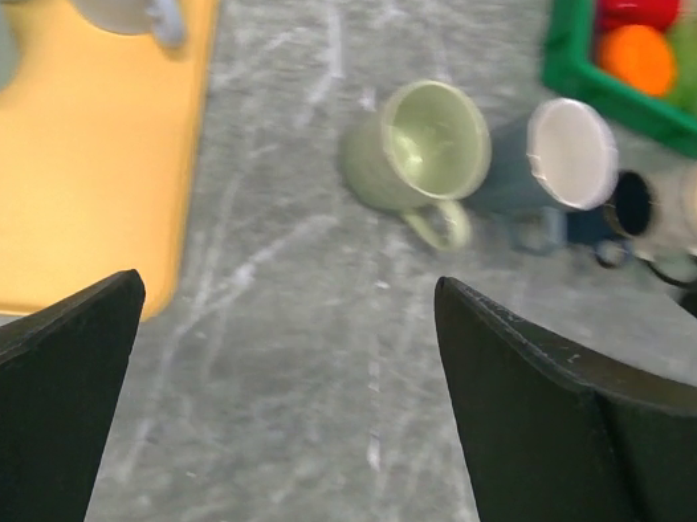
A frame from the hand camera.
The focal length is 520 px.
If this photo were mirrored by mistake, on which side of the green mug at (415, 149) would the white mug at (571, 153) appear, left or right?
left
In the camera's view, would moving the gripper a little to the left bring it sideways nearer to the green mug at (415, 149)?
no
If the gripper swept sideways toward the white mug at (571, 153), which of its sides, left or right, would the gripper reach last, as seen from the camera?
right
